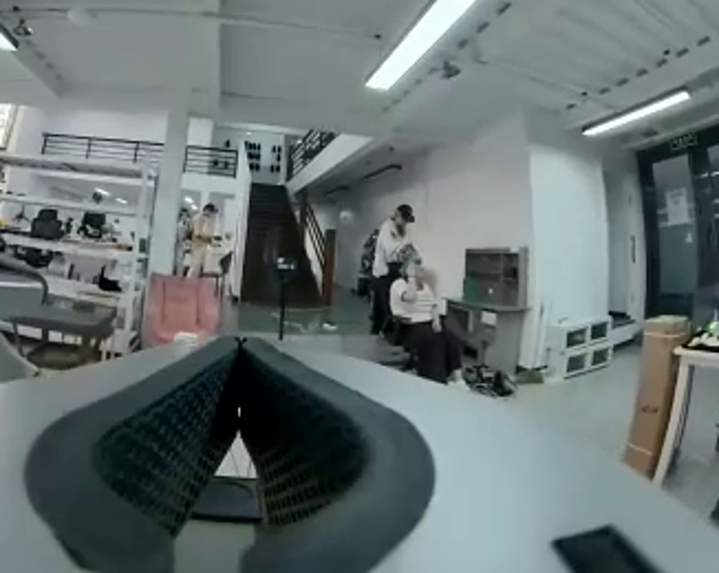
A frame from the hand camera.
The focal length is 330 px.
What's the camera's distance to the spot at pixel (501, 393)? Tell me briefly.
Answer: I'd say 319cm.
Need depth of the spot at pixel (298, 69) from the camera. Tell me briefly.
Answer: Around 266cm.
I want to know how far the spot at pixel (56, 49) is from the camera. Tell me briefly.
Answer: Roughly 171cm from the viewpoint.
